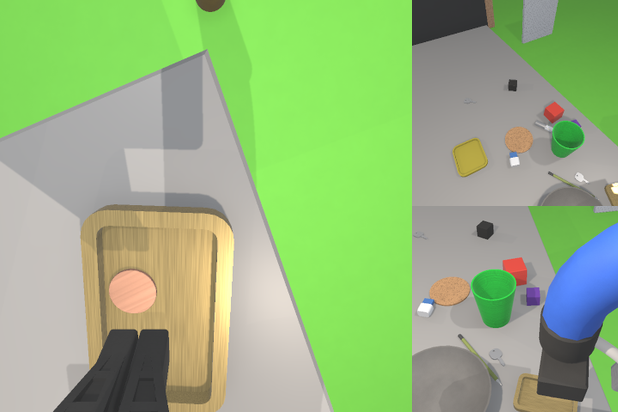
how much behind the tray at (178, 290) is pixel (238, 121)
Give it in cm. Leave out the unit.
81
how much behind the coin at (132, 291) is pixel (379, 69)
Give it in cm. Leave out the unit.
77
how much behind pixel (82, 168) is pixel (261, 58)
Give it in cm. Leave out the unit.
77
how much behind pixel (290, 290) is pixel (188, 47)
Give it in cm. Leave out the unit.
76
